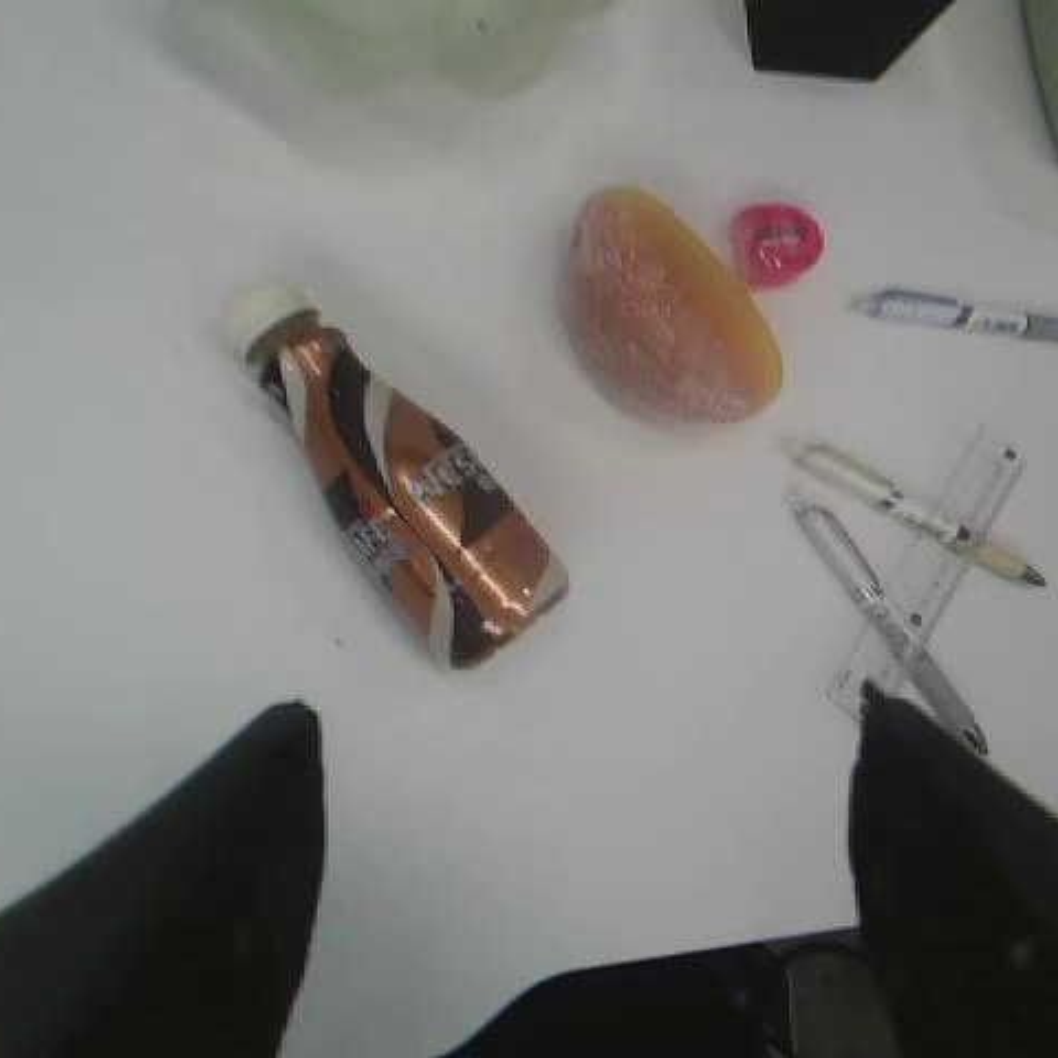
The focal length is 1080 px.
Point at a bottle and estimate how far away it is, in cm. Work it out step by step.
Position in the image: (406, 499)
Edge pixels: (252, 298), (517, 636)
Size in the image = √((517 − 252)² + (636 − 298)²) = 429 px
Actual size ≈ 15.9 cm
Depth = focal length × actual size / size in the image = 1080 × 15.9 / 429 = 40.0 cm
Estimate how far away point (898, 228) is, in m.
0.542
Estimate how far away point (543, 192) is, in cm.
48.9
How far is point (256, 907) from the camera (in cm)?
9.7
